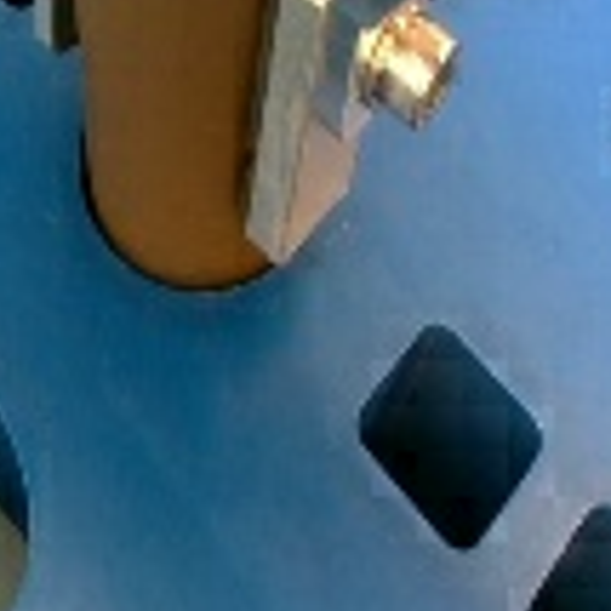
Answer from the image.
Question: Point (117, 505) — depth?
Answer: About 13.5 centimetres

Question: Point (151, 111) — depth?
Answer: About 13.2 centimetres

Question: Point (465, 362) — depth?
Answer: About 15.9 centimetres

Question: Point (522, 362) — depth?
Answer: About 15.7 centimetres

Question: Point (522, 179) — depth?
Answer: About 17.2 centimetres

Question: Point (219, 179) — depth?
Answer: About 14.1 centimetres

